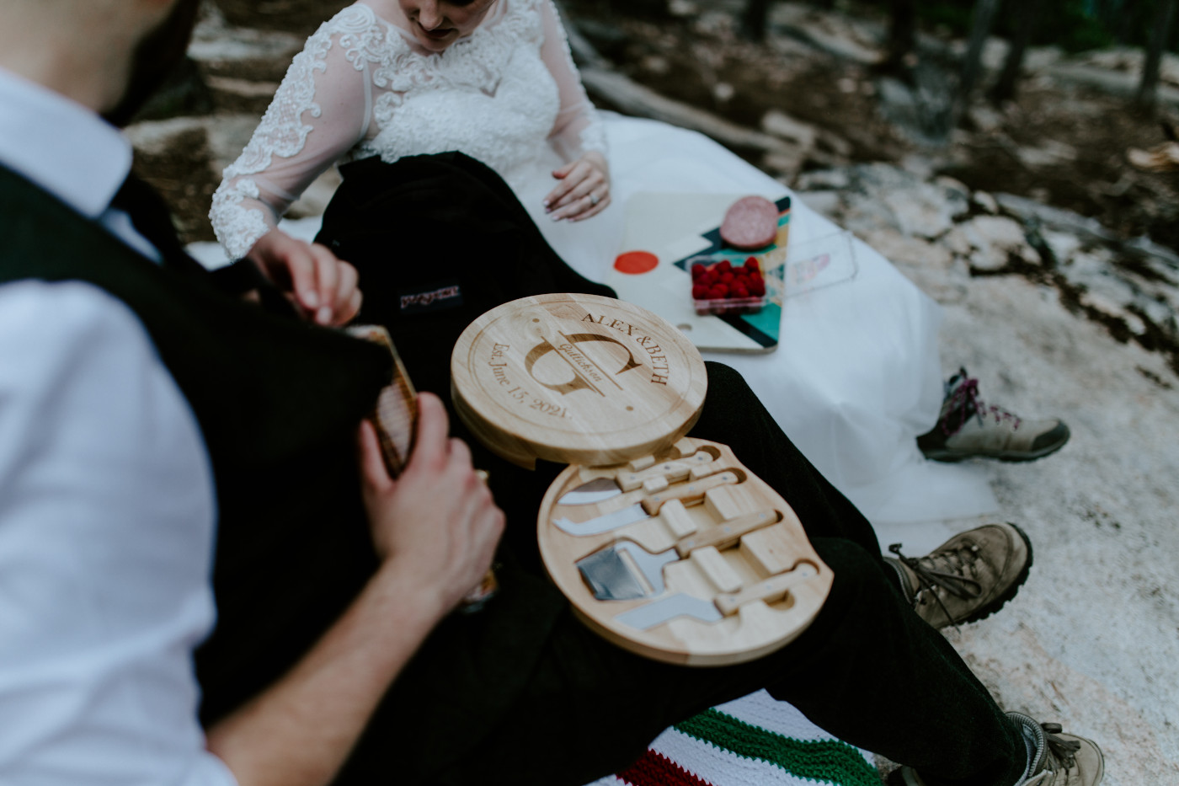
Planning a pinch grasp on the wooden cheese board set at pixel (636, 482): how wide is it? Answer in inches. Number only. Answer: 7.0
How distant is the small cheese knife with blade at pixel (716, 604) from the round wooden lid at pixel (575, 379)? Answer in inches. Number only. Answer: 8.6
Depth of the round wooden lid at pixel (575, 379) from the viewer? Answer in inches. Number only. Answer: 26.2
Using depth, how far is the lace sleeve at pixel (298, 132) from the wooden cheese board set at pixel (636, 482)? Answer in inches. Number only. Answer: 20.8
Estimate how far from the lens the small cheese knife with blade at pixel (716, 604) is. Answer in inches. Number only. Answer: 21.2
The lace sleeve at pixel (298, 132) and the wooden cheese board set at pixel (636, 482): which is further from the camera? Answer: lace sleeve
